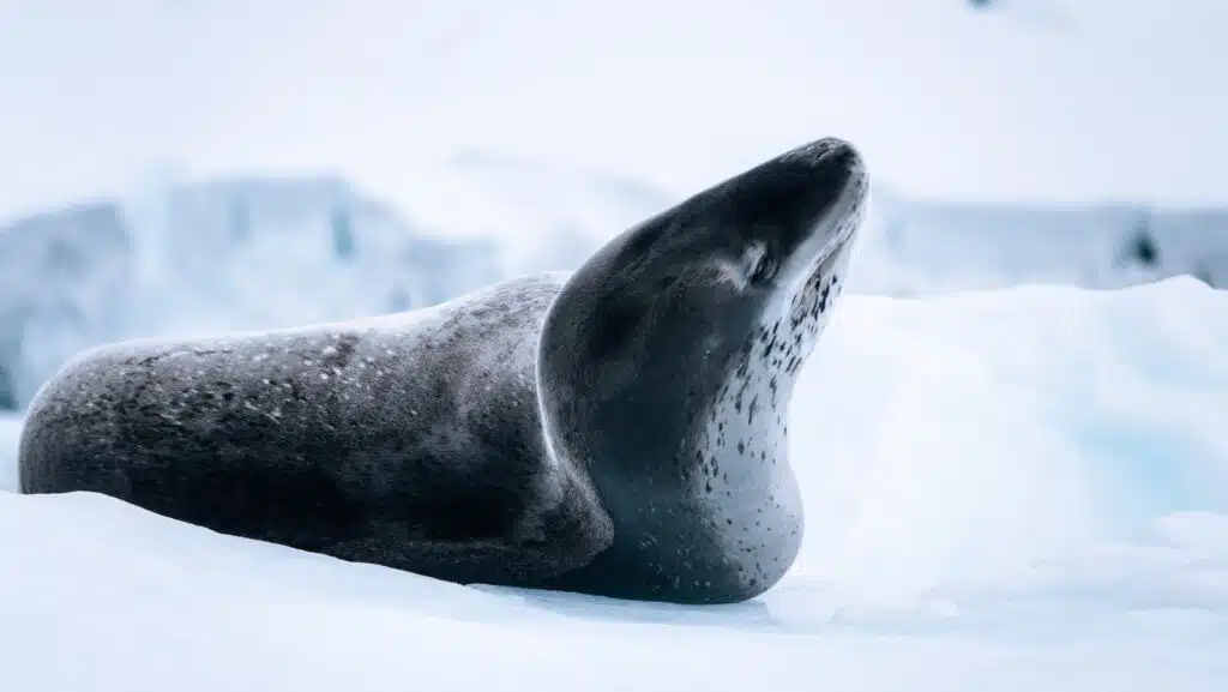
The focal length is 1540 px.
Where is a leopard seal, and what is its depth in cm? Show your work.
Location: (504, 408)
Opposite edges: (24, 488), (805, 359)
Size in the image = sqrt((805 - 24)^2 + (488 - 359)^2) = 792 px
Real size ≈ 170.0 cm
Distance from the camera = focal length * real size / size in the image = 1540 * 170.0 / 792 = 330.6 cm
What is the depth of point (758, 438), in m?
3.143
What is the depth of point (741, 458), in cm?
312.1
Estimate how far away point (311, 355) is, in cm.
345.1
